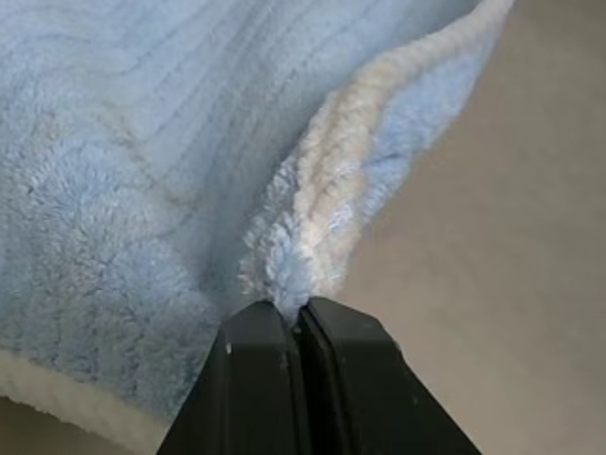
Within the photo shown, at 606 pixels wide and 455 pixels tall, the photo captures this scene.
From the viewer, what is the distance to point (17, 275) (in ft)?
0.41

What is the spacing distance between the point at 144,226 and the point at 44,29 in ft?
0.22

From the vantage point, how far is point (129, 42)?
17.3 centimetres

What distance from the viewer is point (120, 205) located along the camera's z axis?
129 millimetres

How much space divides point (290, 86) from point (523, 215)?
0.09 meters

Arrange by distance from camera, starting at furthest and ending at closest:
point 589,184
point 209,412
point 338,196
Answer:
point 589,184, point 338,196, point 209,412

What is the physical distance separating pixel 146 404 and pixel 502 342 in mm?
108

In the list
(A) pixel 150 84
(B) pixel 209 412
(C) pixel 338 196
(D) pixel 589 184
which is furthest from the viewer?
(D) pixel 589 184

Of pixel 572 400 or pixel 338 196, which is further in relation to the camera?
pixel 572 400

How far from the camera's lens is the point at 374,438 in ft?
0.22

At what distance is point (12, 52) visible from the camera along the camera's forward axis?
0.16m

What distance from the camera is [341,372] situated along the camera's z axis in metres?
0.07

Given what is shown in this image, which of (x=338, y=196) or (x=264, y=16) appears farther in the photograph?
(x=264, y=16)

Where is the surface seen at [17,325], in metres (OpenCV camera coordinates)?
(-0.047, 0.016, 0.119)

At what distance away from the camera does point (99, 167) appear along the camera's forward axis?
5.39 inches

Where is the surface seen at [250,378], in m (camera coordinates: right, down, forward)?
(-0.005, 0.015, 0.072)

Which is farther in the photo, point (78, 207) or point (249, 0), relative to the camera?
point (249, 0)

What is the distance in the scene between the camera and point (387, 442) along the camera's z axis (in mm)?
66

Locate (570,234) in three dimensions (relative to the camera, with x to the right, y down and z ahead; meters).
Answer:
(0.073, 0.002, 0.214)

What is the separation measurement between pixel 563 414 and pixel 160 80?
12.0 centimetres

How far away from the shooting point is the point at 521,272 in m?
0.20

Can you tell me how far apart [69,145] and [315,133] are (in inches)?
2.11

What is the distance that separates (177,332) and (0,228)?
0.05 meters
